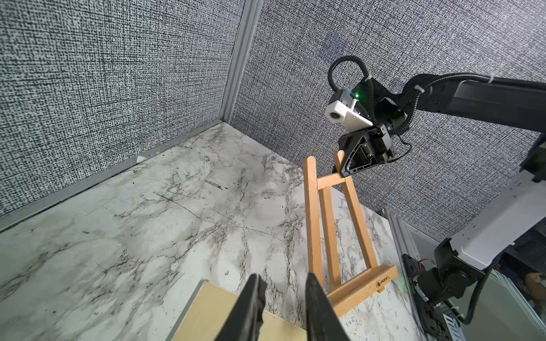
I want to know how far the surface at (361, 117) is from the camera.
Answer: 33.6 cm
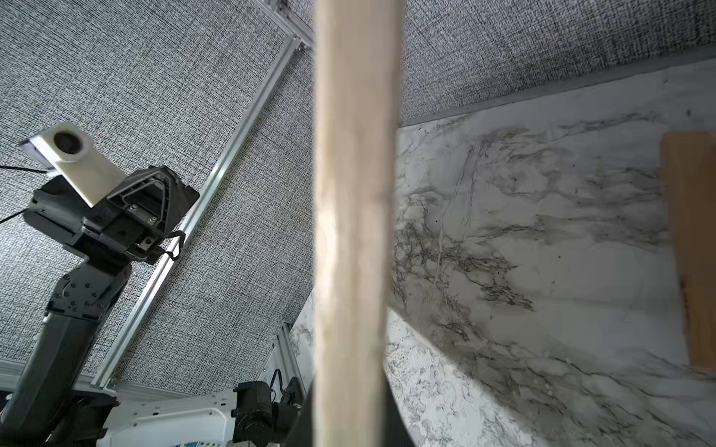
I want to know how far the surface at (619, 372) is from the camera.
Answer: 23.0 cm
